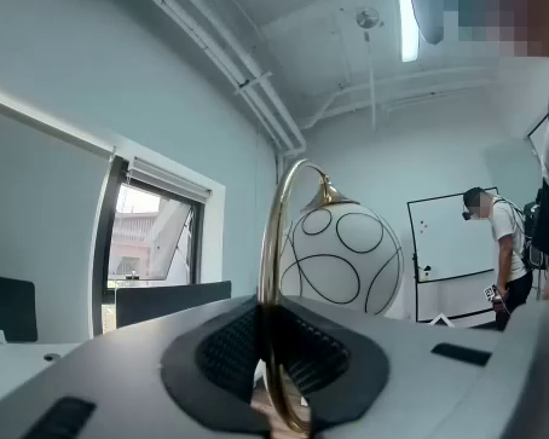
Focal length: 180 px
> Is the lamp stem near [270, 250] at less than 0.06 m from the camera? Write 1 for yes and 0 for no.
0
> Tell me which of the spot at [351, 175] and the spot at [242, 375] is more distant from the lens.
spot at [351, 175]
> What is the depth value of the spot at [208, 316]? Answer in metres. Digits only.
0.078
> i need the depth for the spot at [387, 71]
Answer in metres. Digits only.
1.343
> How far is the spot at [380, 62] from where the picture was taken? Answer in metres. Digits only.
1.260
